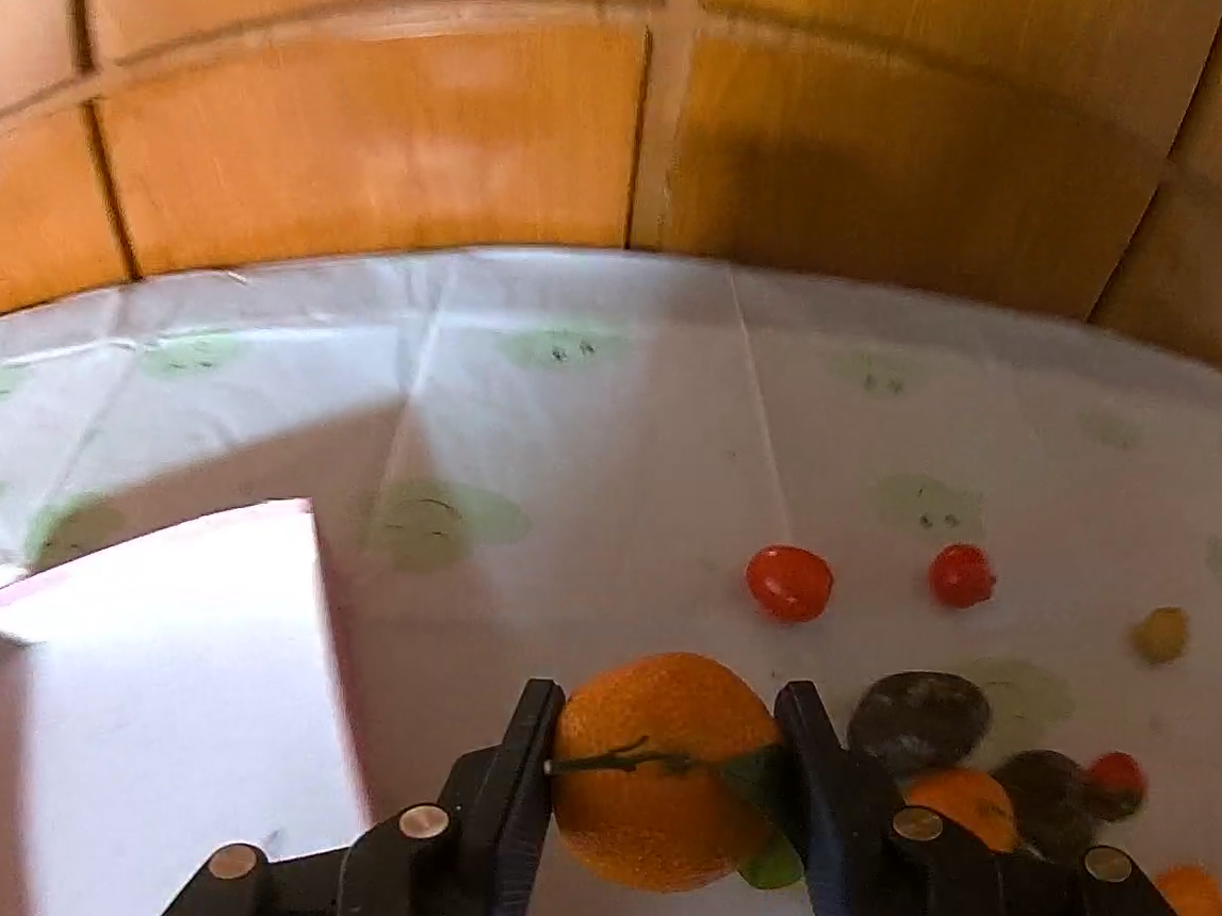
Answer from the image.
> If a robot cleared objects in order of distance from the camera, farthest first, would the orange at (657,827) be cleared before the red tomato at (787,582)?
no
> Ranked by vertical place in the image, with rank 1 nearest the top edge, which of the red tomato at (787,582) or the orange at (657,827) has the higher-numbered rank?
the orange
> If a photographer sorted just the orange at (657,827) and the red tomato at (787,582) into near and far layers, would the orange at (657,827) go in the background or the foreground?
the foreground
